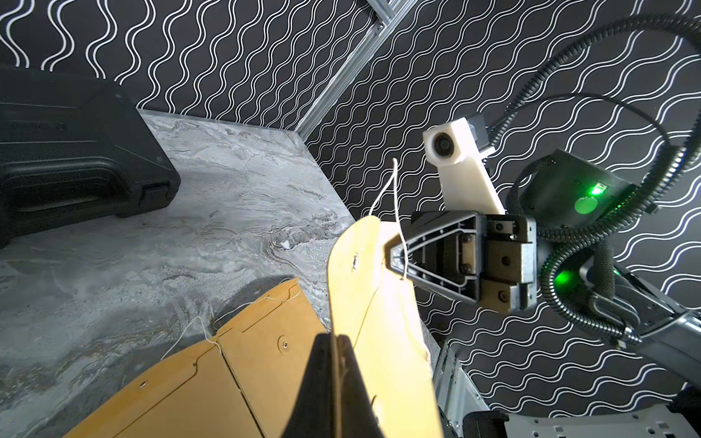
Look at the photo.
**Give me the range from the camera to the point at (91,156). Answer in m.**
0.274 meters

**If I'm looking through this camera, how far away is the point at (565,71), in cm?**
53.2 centimeters

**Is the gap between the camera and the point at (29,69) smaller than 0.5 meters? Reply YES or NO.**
YES

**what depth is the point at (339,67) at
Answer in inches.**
28.9 inches

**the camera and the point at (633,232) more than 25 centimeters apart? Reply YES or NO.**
YES

